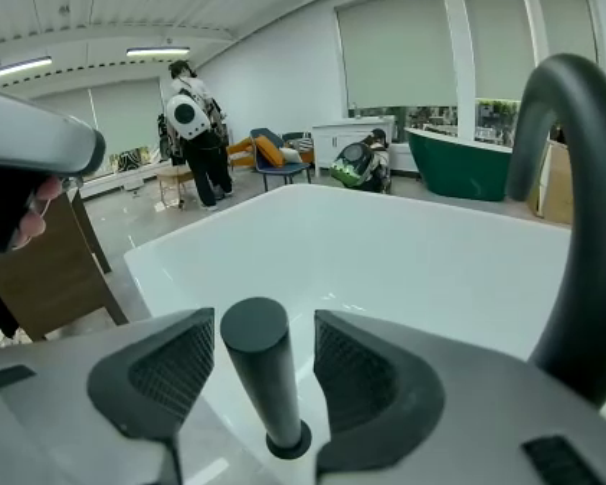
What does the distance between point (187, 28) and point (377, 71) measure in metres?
3.268

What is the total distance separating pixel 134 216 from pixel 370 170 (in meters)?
2.870

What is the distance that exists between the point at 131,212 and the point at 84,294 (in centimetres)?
243.2

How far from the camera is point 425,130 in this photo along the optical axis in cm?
254.7

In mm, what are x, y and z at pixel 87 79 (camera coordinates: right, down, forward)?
(-4190, -3060, 2208)

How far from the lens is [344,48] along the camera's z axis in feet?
7.930

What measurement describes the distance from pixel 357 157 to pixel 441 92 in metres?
1.706

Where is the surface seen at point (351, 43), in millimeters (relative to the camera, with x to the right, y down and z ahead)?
(827, -2757, 2332)

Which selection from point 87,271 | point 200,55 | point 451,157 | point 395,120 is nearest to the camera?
point 87,271

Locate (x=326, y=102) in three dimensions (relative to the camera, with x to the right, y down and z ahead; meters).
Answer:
(0.426, -2.142, 2.970)

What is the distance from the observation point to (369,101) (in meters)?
2.705

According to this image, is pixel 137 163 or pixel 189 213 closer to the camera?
pixel 189 213

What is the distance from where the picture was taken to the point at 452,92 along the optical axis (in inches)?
81.79

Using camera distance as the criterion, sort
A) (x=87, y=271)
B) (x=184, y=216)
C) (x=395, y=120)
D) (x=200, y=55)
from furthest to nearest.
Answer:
(x=200, y=55)
(x=395, y=120)
(x=184, y=216)
(x=87, y=271)

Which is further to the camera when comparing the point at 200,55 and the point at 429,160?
the point at 200,55

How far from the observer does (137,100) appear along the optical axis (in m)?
3.200

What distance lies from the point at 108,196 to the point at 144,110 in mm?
2107

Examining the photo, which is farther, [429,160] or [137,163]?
[137,163]

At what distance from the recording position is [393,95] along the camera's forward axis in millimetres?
2493

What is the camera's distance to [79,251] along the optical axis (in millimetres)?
600

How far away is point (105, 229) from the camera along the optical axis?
201.1cm

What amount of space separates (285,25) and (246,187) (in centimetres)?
288.3

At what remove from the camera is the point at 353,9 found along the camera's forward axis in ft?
6.613
